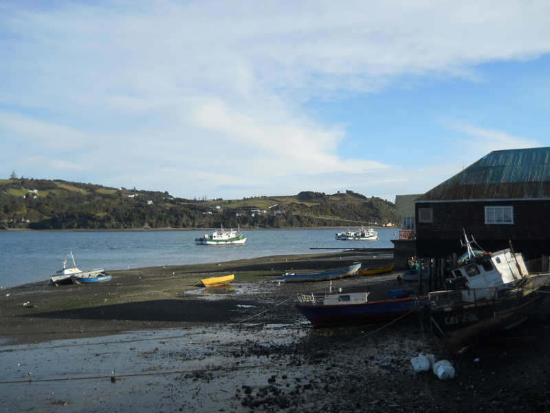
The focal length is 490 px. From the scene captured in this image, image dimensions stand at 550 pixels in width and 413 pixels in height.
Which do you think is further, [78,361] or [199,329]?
[199,329]

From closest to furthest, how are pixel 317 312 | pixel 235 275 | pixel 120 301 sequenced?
pixel 317 312
pixel 120 301
pixel 235 275

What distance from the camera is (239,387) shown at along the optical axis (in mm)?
15664

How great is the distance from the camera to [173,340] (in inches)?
889

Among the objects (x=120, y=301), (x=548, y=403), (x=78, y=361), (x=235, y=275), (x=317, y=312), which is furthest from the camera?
(x=235, y=275)

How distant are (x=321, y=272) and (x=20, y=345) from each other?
88.4 ft

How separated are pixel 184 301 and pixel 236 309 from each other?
526cm

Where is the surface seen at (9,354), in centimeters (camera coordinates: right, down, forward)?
(-1129, 628, 2077)

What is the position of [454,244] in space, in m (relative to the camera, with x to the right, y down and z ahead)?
(10.72, 2.23, 29.06)

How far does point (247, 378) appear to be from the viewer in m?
16.6

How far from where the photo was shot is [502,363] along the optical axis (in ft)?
54.2

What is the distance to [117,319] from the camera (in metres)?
27.9

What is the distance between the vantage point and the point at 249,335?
23016 mm

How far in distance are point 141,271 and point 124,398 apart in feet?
153

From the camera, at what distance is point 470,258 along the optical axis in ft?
72.9

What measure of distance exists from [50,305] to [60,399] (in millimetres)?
20393

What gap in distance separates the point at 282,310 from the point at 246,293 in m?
8.79

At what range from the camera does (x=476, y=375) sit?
614 inches

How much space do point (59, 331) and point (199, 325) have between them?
715cm

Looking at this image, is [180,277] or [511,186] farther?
[180,277]

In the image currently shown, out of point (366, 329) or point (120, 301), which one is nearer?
point (366, 329)

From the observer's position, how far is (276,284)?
1671 inches

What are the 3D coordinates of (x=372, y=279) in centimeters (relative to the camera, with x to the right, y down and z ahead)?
(830, 619, 4159)
